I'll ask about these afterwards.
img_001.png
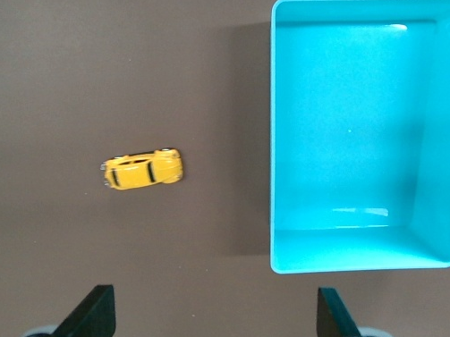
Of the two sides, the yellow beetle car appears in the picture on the left.
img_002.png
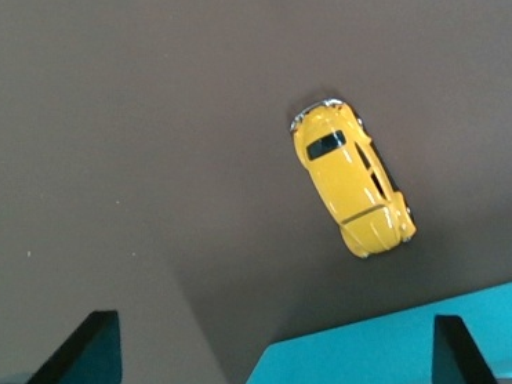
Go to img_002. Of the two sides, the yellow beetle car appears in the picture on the right.
